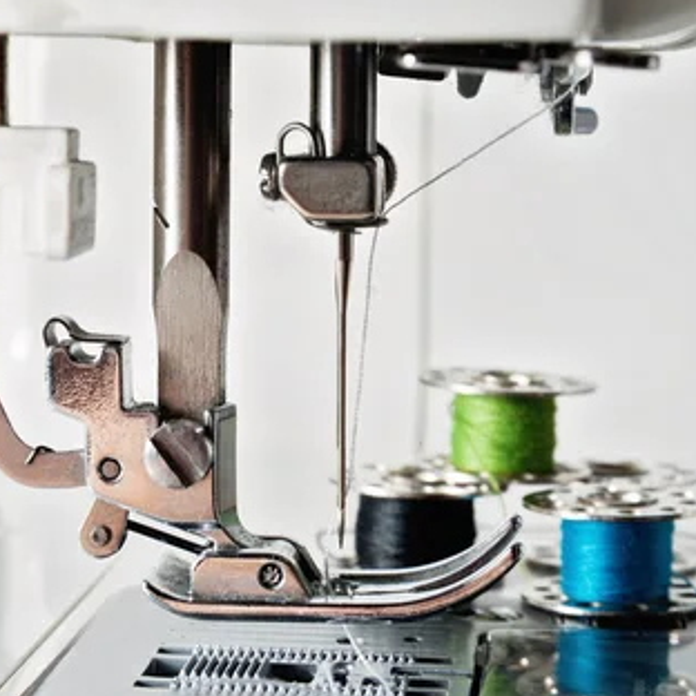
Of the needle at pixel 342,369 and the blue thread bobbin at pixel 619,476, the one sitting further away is the blue thread bobbin.
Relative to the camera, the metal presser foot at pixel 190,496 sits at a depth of 30.5 cm.
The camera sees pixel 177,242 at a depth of 30.7 cm.
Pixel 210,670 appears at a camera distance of 32.8 cm.
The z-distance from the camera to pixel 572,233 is 47.7 cm.
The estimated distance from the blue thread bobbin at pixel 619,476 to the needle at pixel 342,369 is 9.2 cm.
